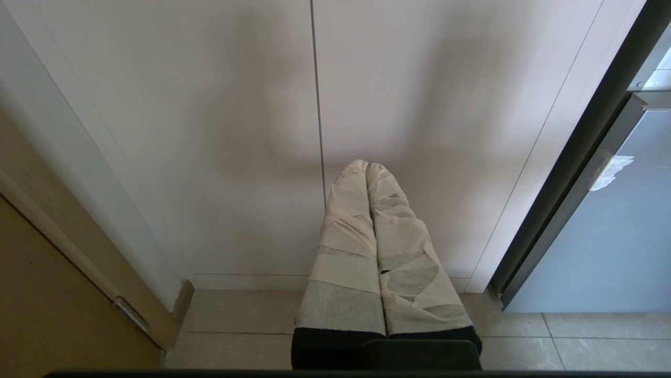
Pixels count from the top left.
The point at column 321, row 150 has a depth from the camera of 71.2 centimeters.
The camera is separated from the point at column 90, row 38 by 53.5 centimeters.
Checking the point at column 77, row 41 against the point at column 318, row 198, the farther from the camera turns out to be the point at column 318, row 198.
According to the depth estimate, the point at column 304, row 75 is 59.5 centimeters from the camera.
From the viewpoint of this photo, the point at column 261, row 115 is 65.0 centimeters away.
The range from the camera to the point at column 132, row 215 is 78.4 centimeters.
